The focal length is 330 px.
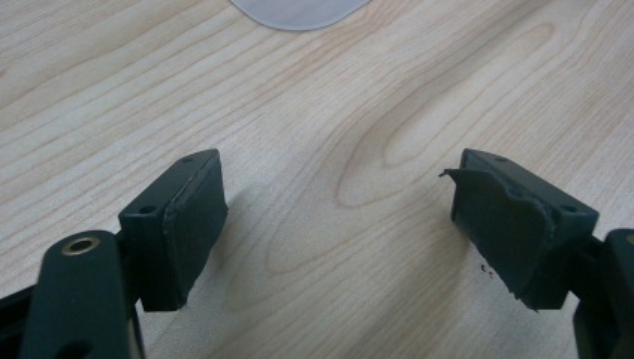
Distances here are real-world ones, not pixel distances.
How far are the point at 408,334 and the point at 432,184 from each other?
0.158 feet

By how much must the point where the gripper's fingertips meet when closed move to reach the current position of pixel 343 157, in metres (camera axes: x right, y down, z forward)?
(-0.001, -0.010, 0.003)

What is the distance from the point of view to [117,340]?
0.145 feet

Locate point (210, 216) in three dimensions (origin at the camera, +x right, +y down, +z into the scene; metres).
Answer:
(-0.027, 0.009, 0.082)

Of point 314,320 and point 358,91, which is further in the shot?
point 358,91

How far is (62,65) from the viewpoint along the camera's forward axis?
0.13 m

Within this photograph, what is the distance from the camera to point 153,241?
6.3 centimetres

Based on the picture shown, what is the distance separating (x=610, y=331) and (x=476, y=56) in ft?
0.36

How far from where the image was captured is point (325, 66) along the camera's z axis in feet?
0.43

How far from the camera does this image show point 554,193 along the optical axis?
0.07 m

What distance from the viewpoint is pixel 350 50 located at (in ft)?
0.44

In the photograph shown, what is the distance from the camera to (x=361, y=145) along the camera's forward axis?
0.12 m

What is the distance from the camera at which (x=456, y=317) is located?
0.10m

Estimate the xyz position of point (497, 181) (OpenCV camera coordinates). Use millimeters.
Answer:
(43, 0, 77)

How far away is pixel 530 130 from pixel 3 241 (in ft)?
0.60

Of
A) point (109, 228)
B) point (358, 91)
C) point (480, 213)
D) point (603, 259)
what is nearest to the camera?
point (603, 259)

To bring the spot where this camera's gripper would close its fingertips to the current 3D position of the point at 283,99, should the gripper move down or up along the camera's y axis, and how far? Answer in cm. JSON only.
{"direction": "up", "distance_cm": 3.3}

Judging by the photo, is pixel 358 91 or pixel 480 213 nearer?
pixel 480 213

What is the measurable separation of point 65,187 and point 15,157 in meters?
0.02

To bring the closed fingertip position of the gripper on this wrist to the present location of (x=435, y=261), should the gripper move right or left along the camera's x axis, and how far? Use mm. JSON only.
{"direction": "right", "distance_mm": 27}

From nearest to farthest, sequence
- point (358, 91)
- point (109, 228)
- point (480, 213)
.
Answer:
point (480, 213) < point (109, 228) < point (358, 91)

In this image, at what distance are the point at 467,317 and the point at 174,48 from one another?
0.15 m

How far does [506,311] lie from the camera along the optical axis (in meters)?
0.10

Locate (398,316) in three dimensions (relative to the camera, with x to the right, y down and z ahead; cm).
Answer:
(2.4, 4.0, 9.5)

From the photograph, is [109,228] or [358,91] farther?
[358,91]

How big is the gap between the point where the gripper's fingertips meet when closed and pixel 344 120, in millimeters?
26

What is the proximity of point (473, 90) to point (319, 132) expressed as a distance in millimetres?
64
